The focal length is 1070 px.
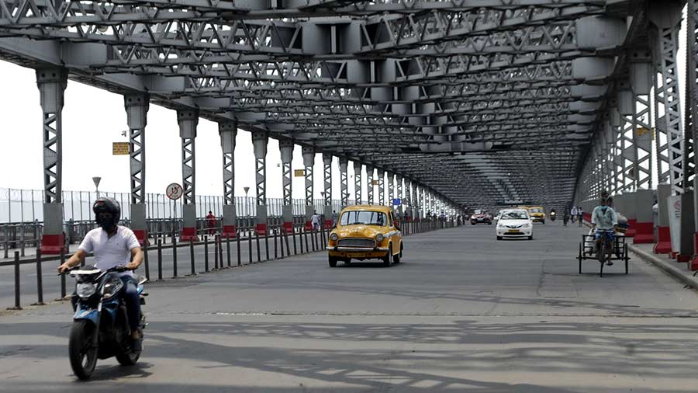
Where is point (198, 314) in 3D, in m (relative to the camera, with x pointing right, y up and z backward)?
(-2.33, -1.82, -16.52)

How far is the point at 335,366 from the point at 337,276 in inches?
623

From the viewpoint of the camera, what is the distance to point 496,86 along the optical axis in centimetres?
5238

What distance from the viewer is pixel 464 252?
41.2m

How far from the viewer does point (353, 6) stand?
28906 millimetres

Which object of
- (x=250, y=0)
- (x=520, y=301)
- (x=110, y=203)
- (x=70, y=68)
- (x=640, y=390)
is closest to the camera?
(x=640, y=390)

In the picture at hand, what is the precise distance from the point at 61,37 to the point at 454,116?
38101 millimetres

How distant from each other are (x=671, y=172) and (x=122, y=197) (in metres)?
46.6

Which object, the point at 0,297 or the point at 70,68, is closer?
the point at 0,297

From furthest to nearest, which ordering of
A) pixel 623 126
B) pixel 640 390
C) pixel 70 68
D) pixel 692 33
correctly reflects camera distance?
pixel 623 126
pixel 70 68
pixel 692 33
pixel 640 390

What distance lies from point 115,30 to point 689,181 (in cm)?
1830

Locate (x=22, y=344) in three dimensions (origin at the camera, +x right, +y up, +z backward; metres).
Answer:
(-3.92, -1.77, -12.80)

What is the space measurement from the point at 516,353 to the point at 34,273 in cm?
2227

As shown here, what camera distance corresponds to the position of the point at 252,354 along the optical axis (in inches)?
456

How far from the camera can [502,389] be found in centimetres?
899

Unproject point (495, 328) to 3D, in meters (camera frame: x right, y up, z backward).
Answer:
(1.92, -1.72, -13.92)

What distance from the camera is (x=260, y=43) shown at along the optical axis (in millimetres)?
35969

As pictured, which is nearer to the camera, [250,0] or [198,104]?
[250,0]

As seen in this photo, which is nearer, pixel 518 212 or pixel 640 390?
pixel 640 390

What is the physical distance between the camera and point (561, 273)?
87.0 ft

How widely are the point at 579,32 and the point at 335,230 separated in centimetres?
1261

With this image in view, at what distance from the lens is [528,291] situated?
20.5 meters

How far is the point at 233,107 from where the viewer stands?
57.3 meters
